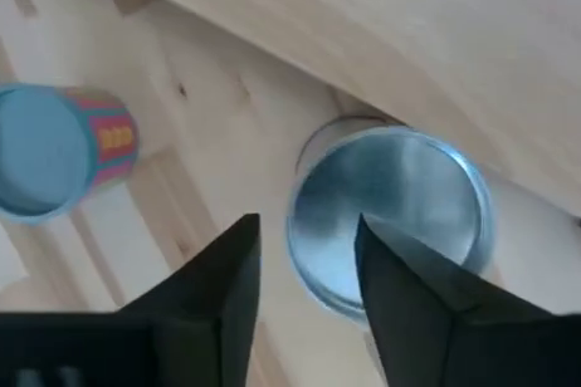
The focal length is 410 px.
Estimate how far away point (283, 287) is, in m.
0.242
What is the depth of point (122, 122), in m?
0.218
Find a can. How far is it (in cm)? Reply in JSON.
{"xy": [48, 137], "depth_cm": 18.6}
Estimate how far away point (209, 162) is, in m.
0.233
